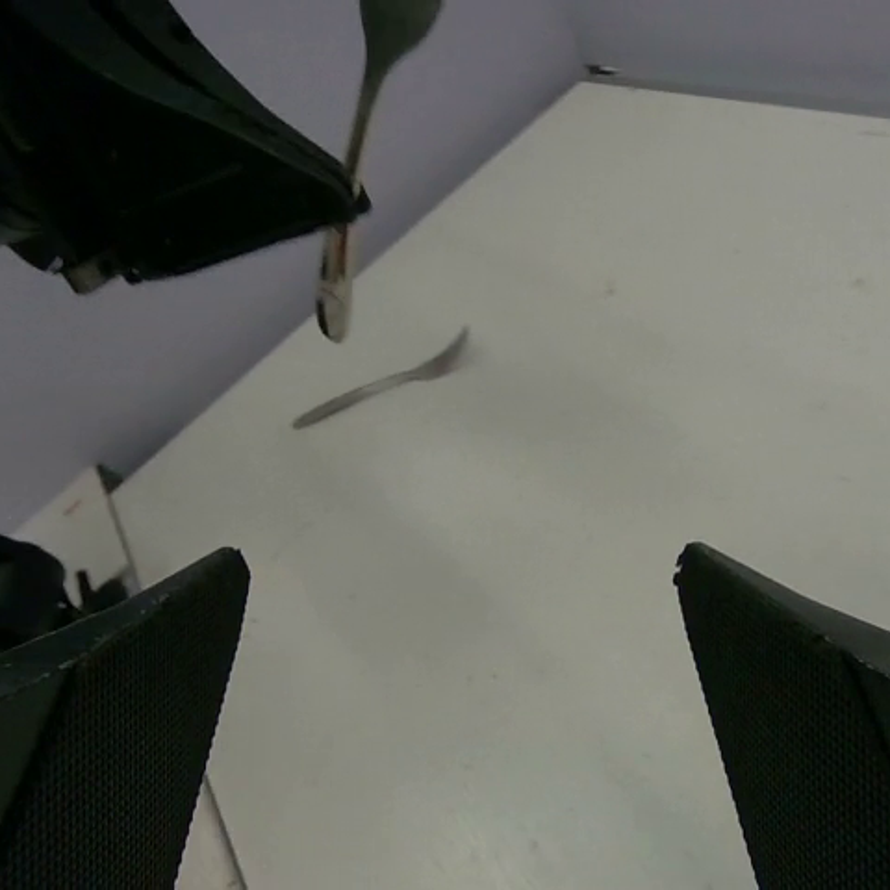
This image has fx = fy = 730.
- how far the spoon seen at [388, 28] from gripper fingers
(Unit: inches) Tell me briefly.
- Measured from the fingertips, the spoon seen at [388, 28] is 5.1 inches away.
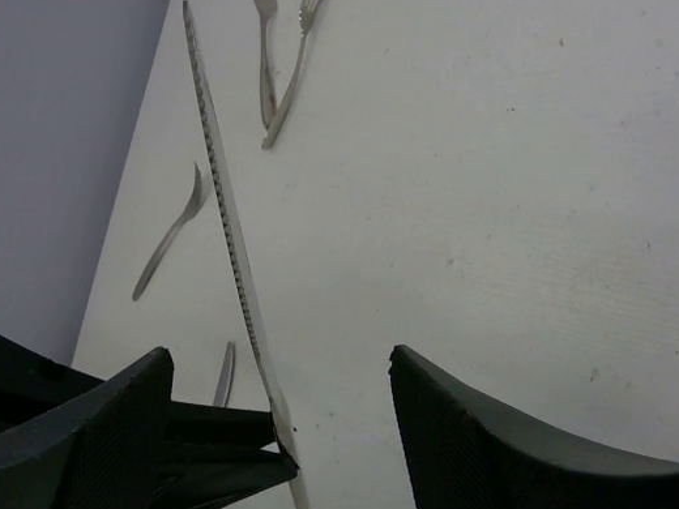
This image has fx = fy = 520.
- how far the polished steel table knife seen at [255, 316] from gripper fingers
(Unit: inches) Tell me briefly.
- Measured from the fingertips, the polished steel table knife seen at [255, 316] is 11.4 inches away.
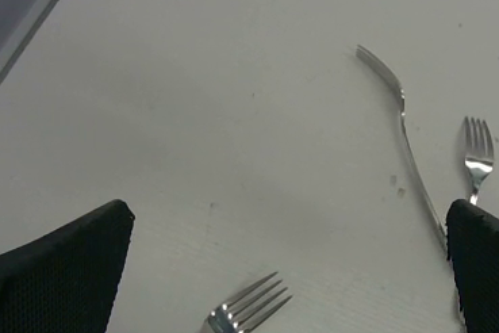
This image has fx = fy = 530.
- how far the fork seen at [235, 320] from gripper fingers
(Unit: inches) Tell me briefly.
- Measured from the fingertips, the fork seen at [235, 320] is 8.9 inches away.
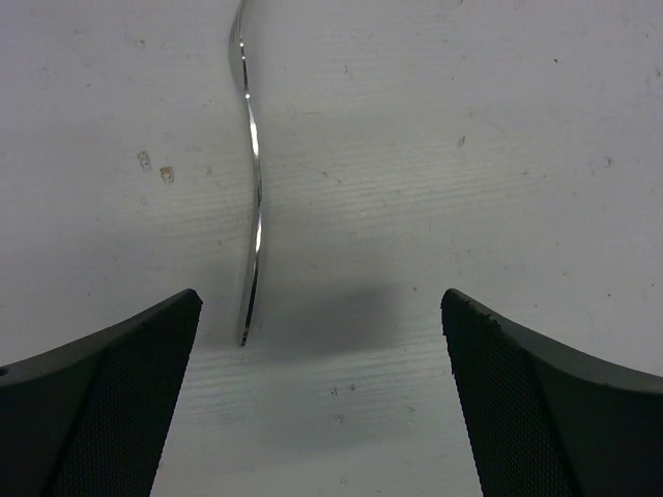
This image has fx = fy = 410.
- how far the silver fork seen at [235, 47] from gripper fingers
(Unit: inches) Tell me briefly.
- Measured from the fingertips, the silver fork seen at [235, 47] is 4.8 inches away.
